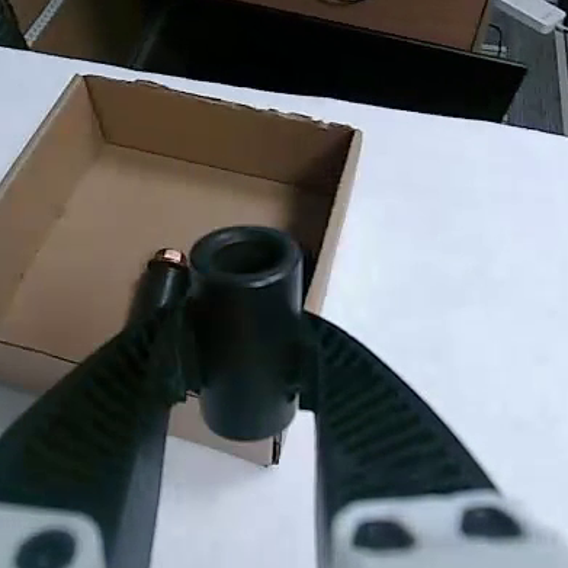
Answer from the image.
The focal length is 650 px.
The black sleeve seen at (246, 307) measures 2.2 centimetres across.
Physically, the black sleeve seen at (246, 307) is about 4.4 centimetres in length.
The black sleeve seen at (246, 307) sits 11.8 centimetres from the camera.
